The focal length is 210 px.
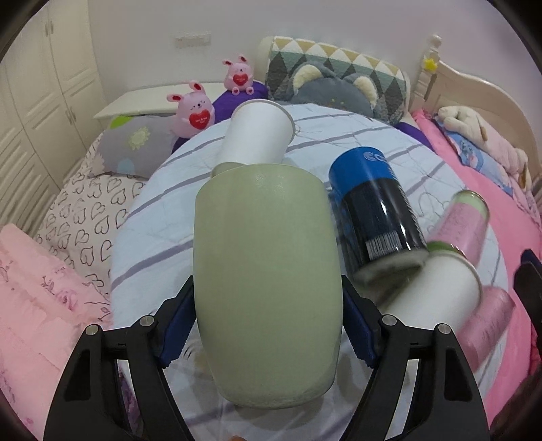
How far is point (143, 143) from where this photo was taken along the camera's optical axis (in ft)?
2.488

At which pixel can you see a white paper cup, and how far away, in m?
[254,132], 0.176 m

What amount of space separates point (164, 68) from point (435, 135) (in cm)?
163.4

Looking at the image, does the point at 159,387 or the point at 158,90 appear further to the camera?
the point at 158,90

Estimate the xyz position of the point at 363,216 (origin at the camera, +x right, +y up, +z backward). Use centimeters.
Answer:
(7.1, 0.5, -14.3)

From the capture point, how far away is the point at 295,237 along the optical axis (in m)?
0.085

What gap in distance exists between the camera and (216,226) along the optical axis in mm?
90

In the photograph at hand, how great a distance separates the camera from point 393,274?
0.420ft

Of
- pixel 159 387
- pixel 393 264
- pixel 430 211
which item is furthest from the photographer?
pixel 430 211

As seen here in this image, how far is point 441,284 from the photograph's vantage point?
0.326 ft

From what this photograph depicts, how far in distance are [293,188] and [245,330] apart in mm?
64

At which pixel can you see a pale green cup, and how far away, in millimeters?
[268, 271], 78 millimeters

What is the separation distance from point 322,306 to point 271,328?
2.2cm

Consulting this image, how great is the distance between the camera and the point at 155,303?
5.39 inches

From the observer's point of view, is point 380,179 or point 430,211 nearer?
point 380,179

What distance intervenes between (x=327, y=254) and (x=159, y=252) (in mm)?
140

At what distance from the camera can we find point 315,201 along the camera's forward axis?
0.319 feet

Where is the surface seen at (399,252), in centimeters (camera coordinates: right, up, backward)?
(8.7, -1.9, -11.6)

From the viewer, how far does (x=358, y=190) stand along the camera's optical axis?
0.155 m
